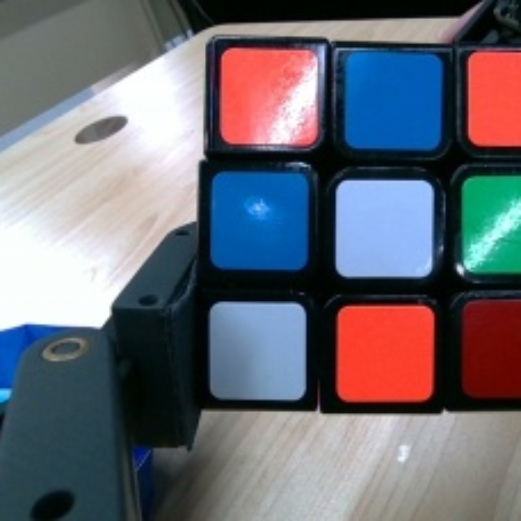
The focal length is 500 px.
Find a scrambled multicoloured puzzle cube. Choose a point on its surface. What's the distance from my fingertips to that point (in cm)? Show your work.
Where the fingertips would meet: pixel (358, 255), depth: about 11.2 cm
Scrambled multicoloured puzzle cube: pixel (385, 193), depth: about 7.9 cm
Forward = object depth - fingertip depth = 7.9 - 11.2 = -3.3 cm
Right of the fingertips: about 0.1 cm
Down from the fingertips: about -1.0 cm
Straight-line distance = sqrt(forward^2 + right^2 + down^2) = sqrt((-3.3)^2 + 0.1^2 + (-1.0)^2) = 3.4 cm
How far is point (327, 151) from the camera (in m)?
0.08
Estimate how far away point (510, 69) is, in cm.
7.8
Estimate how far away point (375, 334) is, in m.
0.08
